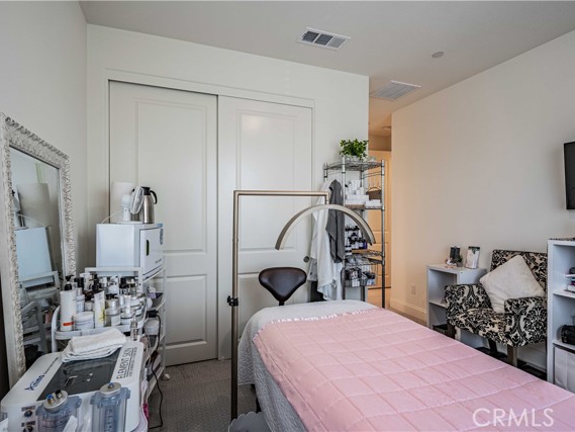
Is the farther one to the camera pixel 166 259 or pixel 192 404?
pixel 166 259

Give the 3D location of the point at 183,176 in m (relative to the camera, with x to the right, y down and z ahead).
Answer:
(-0.93, -0.35, 2.77)

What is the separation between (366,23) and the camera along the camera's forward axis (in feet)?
8.09

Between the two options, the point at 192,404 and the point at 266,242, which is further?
the point at 266,242

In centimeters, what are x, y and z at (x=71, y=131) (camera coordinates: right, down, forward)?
(-144, -57, 206)

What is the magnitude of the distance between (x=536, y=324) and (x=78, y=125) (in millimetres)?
3678

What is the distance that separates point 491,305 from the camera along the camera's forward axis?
2.80 meters

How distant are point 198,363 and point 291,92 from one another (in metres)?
2.71

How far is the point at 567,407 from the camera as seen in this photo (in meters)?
1.06

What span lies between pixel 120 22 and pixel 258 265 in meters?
2.32

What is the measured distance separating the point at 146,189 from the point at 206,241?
83cm

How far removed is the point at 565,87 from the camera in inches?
101

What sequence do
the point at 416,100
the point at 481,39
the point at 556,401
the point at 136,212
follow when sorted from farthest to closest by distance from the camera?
the point at 416,100 > the point at 481,39 > the point at 136,212 > the point at 556,401

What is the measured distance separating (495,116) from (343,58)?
5.32ft

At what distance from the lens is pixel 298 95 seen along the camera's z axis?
3.16 m

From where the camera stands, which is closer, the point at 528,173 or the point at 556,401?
the point at 556,401

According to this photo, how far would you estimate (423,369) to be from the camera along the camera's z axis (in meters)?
1.29

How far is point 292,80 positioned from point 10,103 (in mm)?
2383

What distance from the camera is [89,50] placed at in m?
2.46

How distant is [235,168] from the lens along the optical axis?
2.93m

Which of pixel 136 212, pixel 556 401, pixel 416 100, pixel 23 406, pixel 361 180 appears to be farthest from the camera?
pixel 416 100

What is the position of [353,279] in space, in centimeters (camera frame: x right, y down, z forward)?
(63, 61, 301)

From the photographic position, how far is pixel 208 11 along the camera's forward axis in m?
2.31
